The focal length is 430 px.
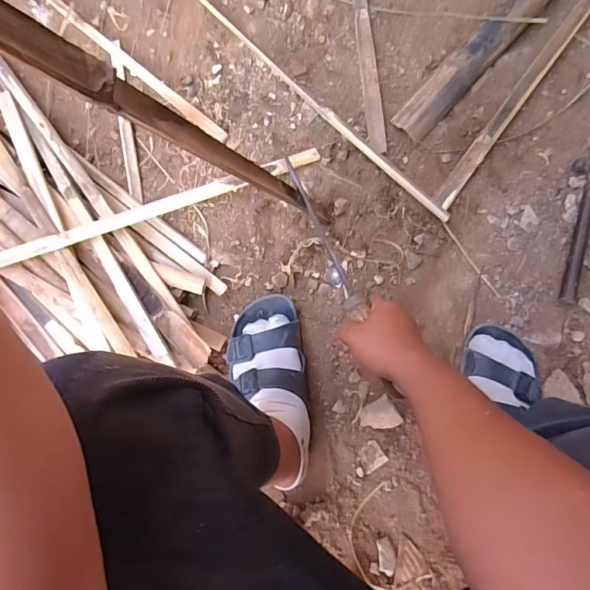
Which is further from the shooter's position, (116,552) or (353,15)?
(353,15)

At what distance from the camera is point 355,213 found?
0.684m

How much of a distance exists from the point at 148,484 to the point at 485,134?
26.40 inches

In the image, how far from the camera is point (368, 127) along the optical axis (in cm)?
69.8

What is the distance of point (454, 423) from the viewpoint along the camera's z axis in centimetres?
32.5

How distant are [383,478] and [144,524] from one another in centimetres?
47.4

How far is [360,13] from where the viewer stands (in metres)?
0.729

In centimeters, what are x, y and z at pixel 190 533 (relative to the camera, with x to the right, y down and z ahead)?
(-6.1, 13.8, 26.0)

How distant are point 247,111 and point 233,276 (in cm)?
28.4

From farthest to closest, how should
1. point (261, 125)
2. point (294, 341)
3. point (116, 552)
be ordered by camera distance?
1. point (261, 125)
2. point (294, 341)
3. point (116, 552)

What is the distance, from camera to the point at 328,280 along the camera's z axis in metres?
0.680

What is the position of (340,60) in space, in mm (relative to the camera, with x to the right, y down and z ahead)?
(79, -411, 740)

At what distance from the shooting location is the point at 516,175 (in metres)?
0.676

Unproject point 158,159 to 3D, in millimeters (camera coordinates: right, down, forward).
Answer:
(-234, -234, 741)

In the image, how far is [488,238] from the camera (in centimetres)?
67.0

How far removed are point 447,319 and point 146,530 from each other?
524 mm

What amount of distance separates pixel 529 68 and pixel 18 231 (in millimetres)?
843

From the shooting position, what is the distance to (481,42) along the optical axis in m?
0.653

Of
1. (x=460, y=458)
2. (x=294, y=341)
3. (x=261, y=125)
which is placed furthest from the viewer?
(x=261, y=125)

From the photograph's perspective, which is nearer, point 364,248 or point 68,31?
point 364,248

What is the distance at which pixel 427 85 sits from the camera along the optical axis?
67.7cm

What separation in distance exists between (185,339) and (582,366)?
1.913ft

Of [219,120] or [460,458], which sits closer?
[460,458]
